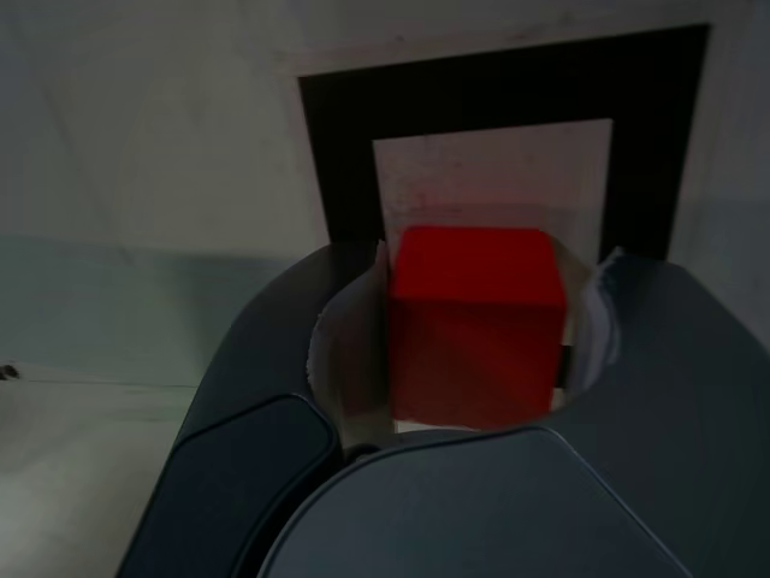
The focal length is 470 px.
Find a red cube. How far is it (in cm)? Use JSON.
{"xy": [475, 325], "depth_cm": 10.8}
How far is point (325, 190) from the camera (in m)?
0.139
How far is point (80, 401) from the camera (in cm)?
21.4
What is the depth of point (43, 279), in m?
0.179
